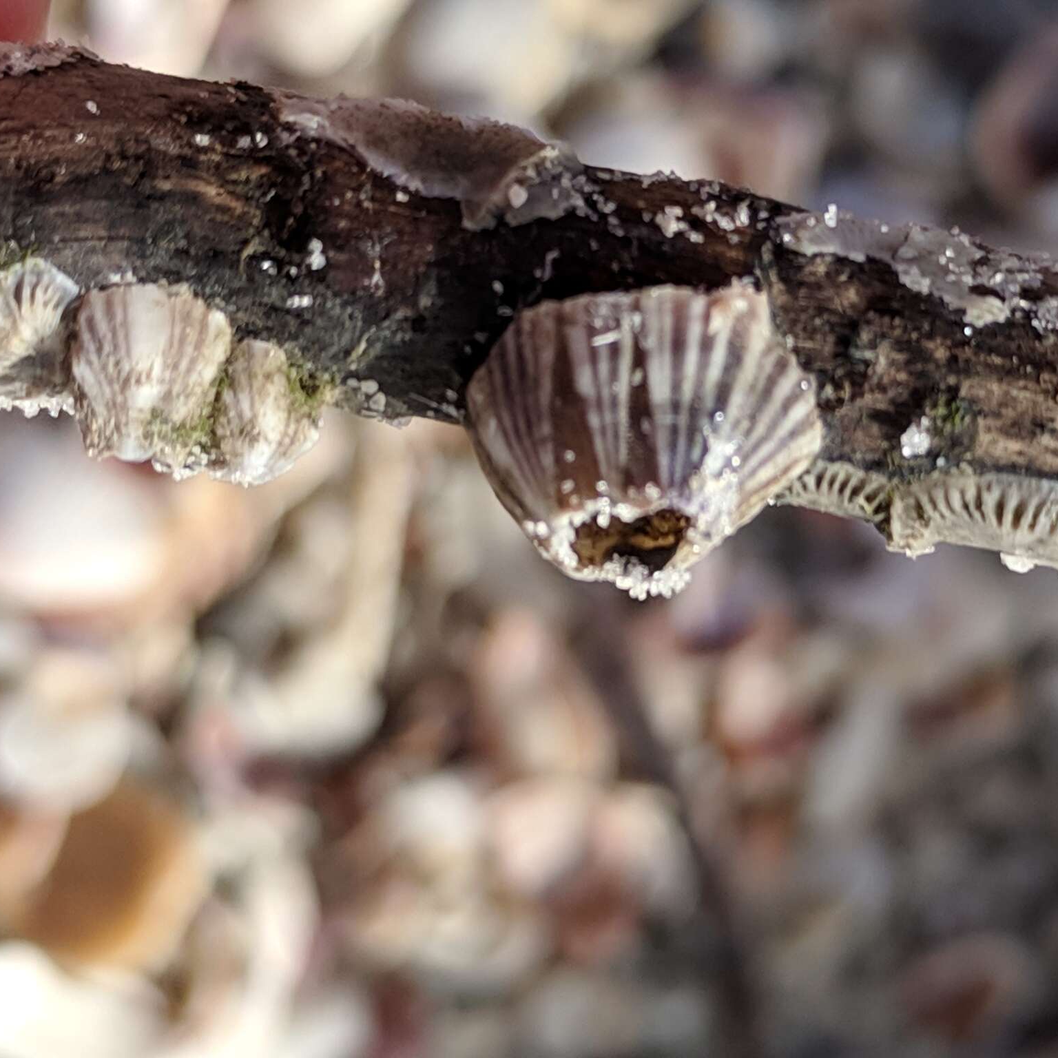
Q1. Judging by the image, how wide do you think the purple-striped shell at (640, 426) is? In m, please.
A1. 0.013 metres.

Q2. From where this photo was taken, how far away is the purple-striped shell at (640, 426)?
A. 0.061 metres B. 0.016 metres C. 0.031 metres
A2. A

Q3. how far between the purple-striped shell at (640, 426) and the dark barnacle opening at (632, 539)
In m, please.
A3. 0.005 metres.

